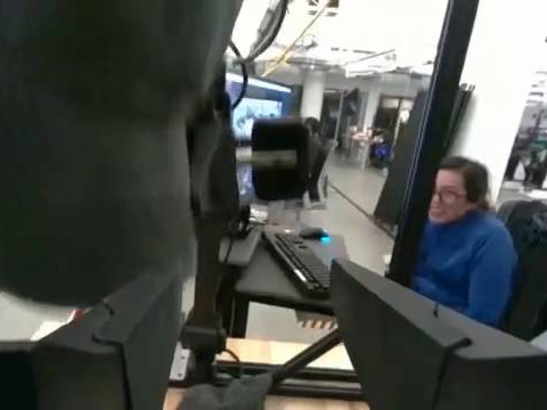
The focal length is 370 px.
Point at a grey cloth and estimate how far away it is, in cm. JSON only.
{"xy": [248, 392], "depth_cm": 67.8}
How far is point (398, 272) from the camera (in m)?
0.671
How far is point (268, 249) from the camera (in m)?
1.307
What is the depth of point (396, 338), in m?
0.073
